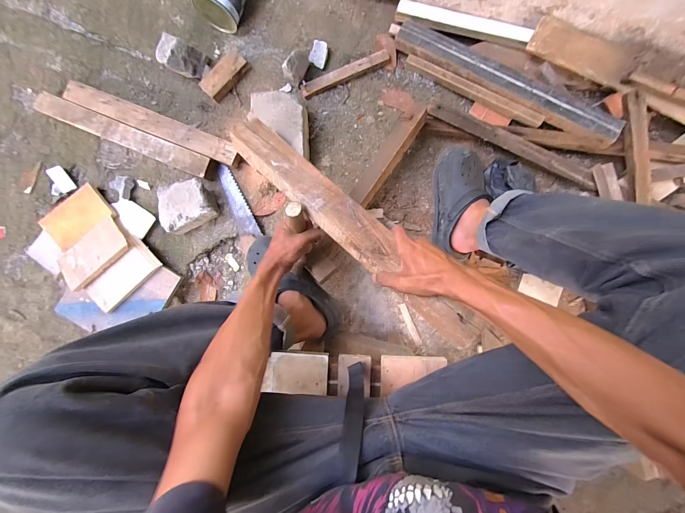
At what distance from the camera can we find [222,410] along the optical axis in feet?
1.047

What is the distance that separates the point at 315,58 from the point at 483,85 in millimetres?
433

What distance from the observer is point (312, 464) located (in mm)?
336

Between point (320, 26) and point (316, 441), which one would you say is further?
point (320, 26)

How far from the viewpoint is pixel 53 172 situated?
2.694 ft

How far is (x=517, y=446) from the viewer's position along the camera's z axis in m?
0.317

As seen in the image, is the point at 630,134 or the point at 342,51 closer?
the point at 630,134

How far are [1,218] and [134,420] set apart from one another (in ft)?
3.193

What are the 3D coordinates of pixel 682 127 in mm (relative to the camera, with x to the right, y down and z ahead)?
(801, -305, 695)

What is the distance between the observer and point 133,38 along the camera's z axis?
826 mm

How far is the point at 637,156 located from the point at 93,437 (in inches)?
40.43

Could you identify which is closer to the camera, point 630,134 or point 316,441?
point 316,441

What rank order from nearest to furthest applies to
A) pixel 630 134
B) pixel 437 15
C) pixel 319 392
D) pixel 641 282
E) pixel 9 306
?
pixel 641 282, pixel 319 392, pixel 630 134, pixel 437 15, pixel 9 306

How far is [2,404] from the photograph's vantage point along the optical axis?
0.860ft

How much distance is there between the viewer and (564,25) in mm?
675

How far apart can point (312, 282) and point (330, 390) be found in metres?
0.225

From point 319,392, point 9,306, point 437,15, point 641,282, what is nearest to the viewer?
point 641,282

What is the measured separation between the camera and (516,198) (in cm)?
55.1

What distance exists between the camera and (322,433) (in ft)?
1.180

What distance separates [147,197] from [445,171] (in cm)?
79.2

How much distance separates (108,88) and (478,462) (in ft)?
3.884

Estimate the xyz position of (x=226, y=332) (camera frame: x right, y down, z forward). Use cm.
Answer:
(-15.4, 10.1, 39.1)

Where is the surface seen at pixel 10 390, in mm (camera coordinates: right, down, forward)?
(-302, 122, 269)
